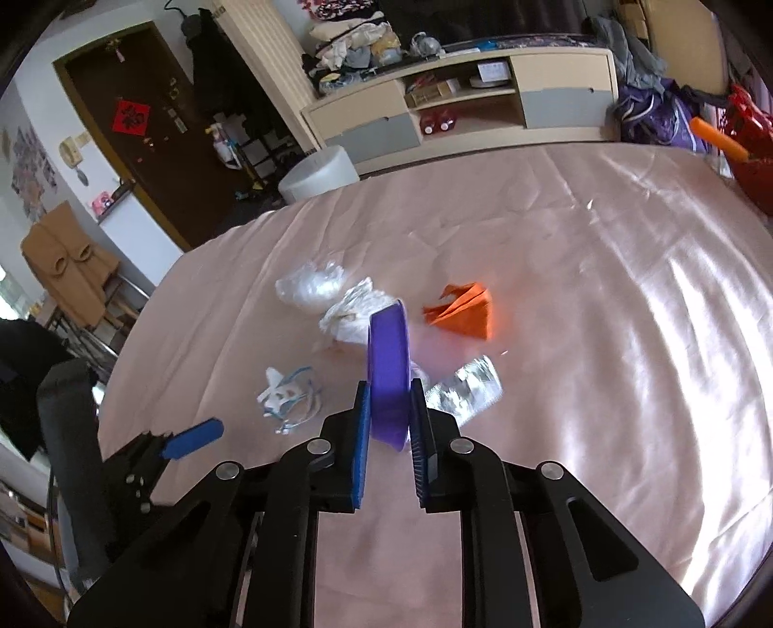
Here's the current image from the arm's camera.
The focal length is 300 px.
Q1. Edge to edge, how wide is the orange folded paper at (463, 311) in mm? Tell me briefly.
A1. About 41 mm, judging by the image.

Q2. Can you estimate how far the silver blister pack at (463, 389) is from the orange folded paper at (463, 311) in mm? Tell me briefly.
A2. Around 47 mm.

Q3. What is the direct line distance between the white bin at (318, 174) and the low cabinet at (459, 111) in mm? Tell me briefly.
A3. About 826 mm apart.

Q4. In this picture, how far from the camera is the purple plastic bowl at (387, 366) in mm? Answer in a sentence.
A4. The purple plastic bowl at (387, 366) sits about 114 mm away.

